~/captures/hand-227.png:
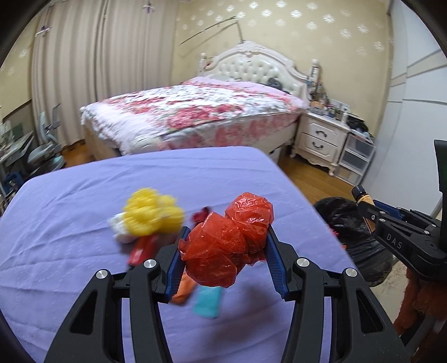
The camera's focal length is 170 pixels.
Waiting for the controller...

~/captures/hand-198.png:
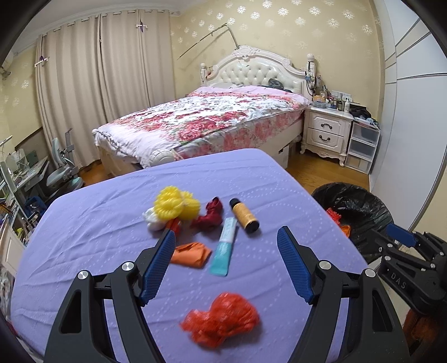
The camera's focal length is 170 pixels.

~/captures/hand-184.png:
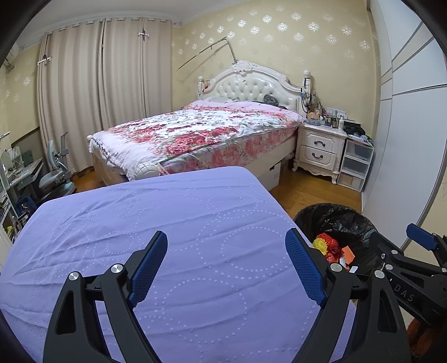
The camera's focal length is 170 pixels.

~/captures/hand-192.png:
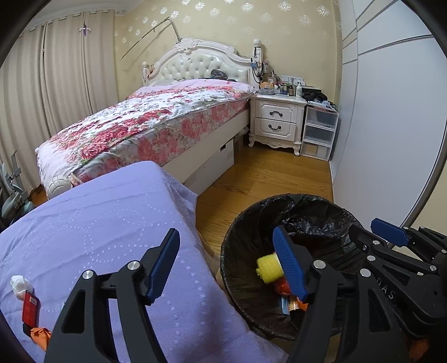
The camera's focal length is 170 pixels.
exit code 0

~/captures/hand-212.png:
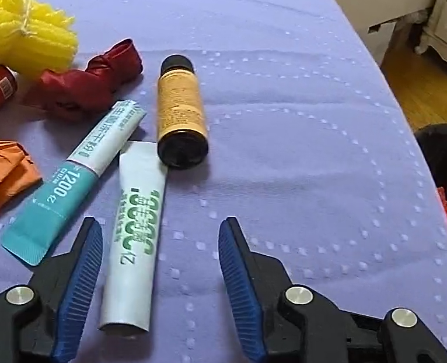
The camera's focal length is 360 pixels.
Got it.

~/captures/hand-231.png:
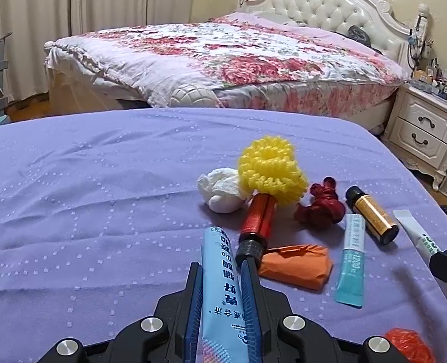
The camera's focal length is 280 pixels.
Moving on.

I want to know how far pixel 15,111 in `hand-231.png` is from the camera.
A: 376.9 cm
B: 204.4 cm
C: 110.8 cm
B

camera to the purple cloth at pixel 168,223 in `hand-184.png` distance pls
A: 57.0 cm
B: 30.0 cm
B

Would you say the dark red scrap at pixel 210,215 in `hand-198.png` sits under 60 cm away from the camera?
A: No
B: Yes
B

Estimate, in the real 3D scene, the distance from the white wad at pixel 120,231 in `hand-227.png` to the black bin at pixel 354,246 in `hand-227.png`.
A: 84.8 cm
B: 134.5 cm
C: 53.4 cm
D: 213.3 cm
C

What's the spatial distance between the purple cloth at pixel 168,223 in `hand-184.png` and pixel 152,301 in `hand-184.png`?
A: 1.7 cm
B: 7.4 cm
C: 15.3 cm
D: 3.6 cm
C

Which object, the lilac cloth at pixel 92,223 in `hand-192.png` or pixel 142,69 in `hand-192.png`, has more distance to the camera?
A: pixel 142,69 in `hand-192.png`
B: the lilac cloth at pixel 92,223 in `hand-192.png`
A

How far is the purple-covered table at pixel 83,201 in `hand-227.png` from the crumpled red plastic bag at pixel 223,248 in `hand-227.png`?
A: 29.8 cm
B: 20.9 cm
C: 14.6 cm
A

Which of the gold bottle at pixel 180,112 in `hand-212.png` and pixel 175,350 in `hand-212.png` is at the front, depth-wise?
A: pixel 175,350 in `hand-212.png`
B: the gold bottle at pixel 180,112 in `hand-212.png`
A

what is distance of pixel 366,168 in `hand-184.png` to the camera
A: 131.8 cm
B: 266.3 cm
A

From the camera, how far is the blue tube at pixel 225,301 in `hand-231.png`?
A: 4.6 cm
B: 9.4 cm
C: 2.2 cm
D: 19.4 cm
B

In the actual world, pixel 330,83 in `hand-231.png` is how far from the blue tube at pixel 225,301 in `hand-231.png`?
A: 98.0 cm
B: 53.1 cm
A

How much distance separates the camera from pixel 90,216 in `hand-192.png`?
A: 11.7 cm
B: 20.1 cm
B

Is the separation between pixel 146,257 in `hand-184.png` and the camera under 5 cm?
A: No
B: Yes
A

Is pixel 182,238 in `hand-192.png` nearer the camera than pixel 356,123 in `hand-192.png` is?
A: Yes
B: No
A

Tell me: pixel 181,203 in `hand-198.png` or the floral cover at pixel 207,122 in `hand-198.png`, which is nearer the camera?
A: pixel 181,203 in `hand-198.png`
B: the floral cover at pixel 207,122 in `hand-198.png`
A

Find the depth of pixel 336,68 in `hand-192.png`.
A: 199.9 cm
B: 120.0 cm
B

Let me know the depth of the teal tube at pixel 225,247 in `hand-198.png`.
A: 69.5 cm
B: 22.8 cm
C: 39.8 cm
B

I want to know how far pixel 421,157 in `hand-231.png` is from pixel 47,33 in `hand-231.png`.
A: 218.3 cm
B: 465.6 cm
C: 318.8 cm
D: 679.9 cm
C

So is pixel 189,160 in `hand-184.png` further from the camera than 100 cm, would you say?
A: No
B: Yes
A

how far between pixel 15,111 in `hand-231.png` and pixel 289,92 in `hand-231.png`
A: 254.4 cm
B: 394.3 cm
A

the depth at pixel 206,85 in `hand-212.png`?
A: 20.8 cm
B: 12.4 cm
A

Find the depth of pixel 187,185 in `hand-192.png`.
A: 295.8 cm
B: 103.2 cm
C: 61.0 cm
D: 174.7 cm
B

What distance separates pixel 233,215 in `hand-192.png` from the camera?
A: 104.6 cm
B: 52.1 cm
A

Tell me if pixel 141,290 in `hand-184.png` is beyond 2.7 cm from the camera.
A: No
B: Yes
B

